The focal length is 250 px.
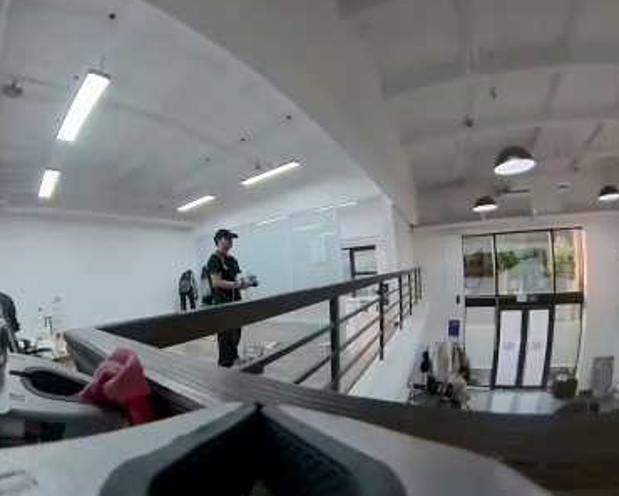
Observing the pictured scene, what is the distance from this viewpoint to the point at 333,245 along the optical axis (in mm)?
4895

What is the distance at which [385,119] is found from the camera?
357.1 centimetres

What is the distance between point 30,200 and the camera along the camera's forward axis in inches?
126.06

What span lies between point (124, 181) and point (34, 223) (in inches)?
87.99

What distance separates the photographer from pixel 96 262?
4.447 metres

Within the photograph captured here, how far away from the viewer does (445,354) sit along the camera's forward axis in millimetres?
6126

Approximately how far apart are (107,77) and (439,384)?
28.046ft

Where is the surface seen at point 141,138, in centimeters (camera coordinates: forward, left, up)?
(366.8, 281.6, 200.6)

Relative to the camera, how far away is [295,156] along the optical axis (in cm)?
530.8

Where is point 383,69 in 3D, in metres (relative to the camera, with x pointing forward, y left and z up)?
(3.156, -1.073, 2.420)

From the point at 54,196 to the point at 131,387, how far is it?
6166mm

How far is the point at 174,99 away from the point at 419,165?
5.130 m

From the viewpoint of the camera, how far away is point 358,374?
1.859 m

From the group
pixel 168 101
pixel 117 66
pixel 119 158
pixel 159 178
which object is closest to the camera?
pixel 117 66

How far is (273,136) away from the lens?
451.3 centimetres

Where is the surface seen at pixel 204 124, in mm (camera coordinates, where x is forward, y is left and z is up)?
(3826, 1663, 2102)

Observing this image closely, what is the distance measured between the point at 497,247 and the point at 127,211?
30.780 feet

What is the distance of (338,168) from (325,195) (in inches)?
24.30

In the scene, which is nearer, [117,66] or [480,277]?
[117,66]

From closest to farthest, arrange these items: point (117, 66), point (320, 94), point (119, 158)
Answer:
1. point (320, 94)
2. point (117, 66)
3. point (119, 158)

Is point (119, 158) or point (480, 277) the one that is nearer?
point (119, 158)

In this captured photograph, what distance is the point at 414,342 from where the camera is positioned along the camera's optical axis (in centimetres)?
308.5

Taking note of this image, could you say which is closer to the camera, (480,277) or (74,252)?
(74,252)
